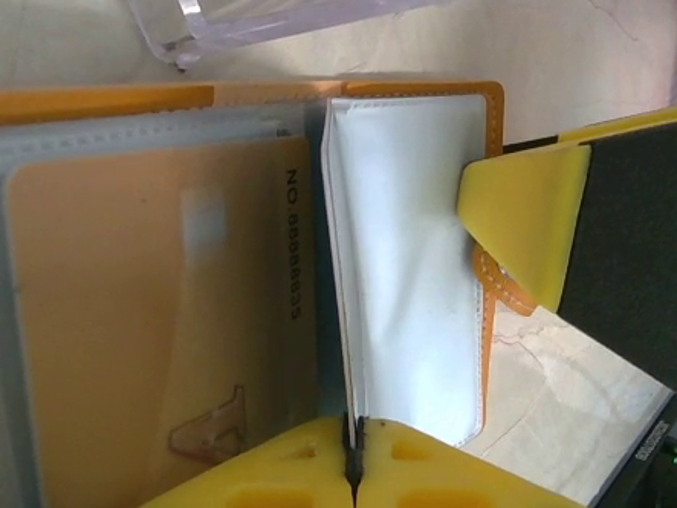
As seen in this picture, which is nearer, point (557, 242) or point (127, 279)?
point (127, 279)

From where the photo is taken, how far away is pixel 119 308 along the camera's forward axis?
87 millimetres

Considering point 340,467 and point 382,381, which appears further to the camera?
point 382,381

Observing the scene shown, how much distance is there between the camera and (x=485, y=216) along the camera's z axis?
0.452ft

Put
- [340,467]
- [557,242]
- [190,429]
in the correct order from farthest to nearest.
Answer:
1. [557,242]
2. [190,429]
3. [340,467]

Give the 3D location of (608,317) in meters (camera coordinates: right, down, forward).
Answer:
(0.054, 0.013, 0.119)

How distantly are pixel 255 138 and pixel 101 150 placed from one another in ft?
0.09

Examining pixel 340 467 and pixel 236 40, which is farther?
pixel 236 40

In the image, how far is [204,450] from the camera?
0.10 meters

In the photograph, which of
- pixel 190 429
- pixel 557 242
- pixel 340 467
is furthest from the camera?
pixel 557 242

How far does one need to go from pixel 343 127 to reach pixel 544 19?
98mm

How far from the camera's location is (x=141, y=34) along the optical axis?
89 millimetres

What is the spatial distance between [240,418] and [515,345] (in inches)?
4.92

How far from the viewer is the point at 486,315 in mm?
167

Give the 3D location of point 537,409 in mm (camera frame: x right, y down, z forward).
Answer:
(76, 59, 230)

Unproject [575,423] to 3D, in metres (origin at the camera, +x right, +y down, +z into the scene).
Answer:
(0.105, 0.075, 0.266)

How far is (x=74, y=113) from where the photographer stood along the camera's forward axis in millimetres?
81

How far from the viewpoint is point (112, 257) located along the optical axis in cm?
8.4

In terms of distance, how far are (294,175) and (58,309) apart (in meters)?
0.05

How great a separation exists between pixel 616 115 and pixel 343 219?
169 mm

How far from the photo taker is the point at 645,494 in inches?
13.47

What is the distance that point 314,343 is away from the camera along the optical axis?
0.12 meters
